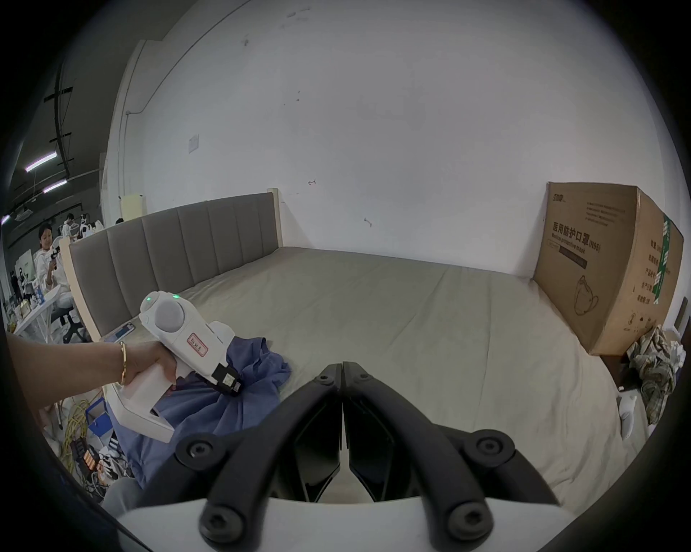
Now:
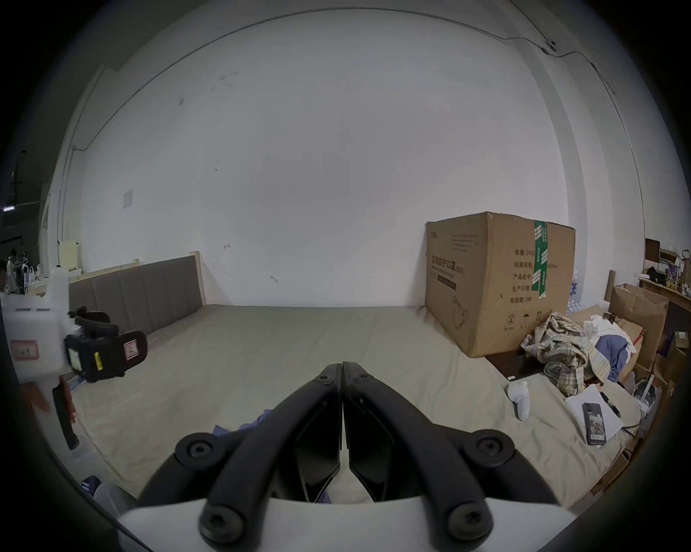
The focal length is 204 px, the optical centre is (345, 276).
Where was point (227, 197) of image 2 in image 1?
[313, 128]
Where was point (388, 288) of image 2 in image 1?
[500, 250]
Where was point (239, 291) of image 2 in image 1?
[324, 233]
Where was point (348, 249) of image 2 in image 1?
[462, 196]
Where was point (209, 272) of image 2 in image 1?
[289, 212]
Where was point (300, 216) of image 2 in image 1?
[405, 150]
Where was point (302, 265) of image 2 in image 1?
[404, 208]
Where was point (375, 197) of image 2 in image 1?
[496, 140]
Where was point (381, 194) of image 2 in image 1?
[502, 138]
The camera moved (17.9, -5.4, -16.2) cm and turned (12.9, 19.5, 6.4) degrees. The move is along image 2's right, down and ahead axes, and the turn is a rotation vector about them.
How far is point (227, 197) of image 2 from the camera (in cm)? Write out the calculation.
Match in image 1: (313, 128)
Lens distortion: too large to triangulate
Estimated depth ≈ 113.3 cm
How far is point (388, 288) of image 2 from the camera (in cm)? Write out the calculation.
Match in image 1: (500, 250)
Lens distortion: too large to triangulate
Estimated depth ≈ 118.6 cm
